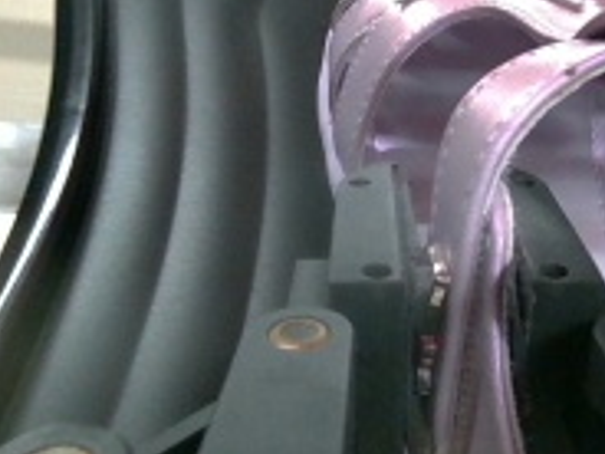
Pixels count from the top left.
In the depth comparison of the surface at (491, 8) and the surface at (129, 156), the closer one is the surface at (491, 8).
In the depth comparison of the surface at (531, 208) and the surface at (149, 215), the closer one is the surface at (531, 208).
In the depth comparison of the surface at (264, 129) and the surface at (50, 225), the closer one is the surface at (50, 225).
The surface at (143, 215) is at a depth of 6.1 inches.
